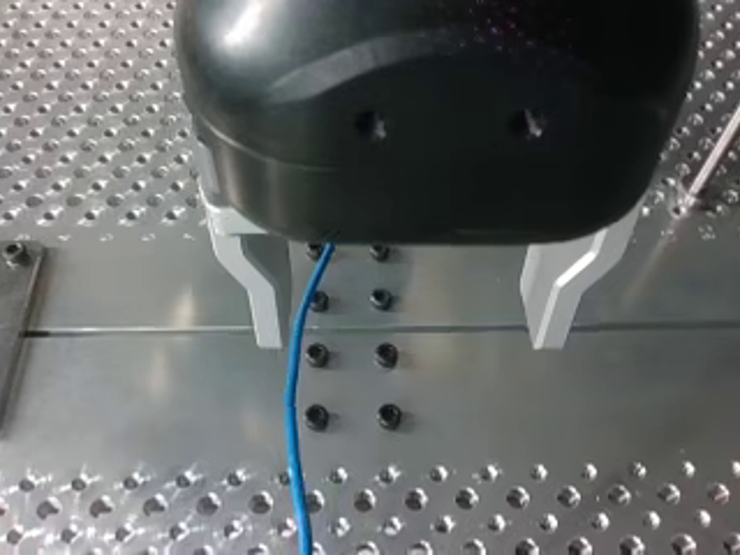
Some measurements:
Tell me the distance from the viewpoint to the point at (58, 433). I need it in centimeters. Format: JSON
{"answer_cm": 28}

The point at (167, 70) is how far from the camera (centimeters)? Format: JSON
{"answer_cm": 42}

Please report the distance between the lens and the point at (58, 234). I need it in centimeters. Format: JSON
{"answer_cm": 34}

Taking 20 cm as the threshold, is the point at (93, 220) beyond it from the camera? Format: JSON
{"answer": true}

